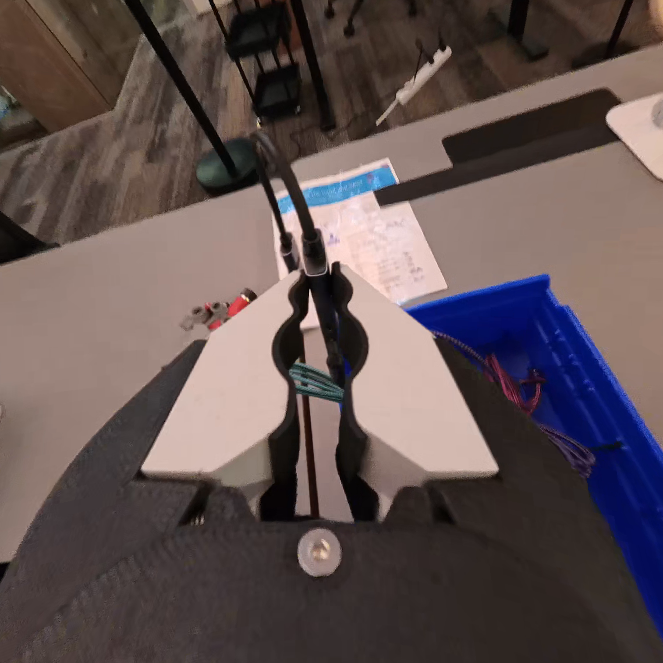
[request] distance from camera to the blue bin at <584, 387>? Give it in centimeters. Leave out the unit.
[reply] 30.8
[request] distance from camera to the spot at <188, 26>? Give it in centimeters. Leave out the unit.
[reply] 296.8
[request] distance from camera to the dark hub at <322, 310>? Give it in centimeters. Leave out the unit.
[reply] 14.3
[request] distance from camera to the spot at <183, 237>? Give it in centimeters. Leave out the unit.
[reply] 65.0
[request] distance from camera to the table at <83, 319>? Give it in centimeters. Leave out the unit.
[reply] 62.2
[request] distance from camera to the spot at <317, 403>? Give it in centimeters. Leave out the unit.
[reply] 43.6
